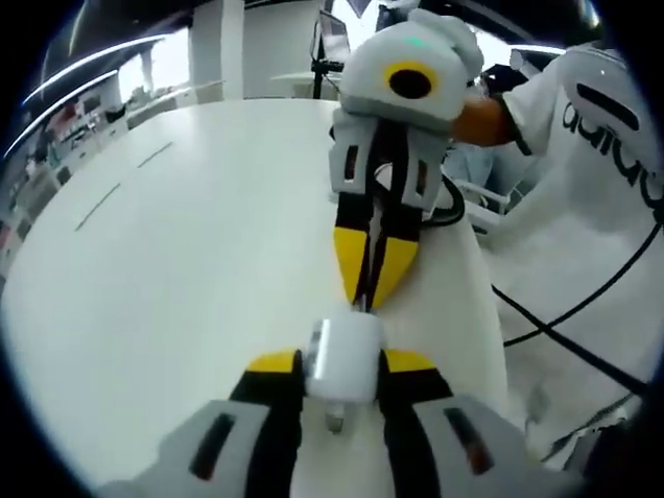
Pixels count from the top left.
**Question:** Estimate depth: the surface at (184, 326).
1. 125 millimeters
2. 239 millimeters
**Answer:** 1

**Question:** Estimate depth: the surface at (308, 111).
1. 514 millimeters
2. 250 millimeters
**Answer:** 1

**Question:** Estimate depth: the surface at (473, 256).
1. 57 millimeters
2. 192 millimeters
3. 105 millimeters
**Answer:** 2

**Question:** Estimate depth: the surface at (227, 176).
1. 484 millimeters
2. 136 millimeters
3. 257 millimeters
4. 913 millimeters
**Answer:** 3

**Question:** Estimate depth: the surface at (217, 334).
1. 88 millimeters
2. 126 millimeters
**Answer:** 2

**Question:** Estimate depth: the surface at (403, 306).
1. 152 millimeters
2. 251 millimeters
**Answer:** 1

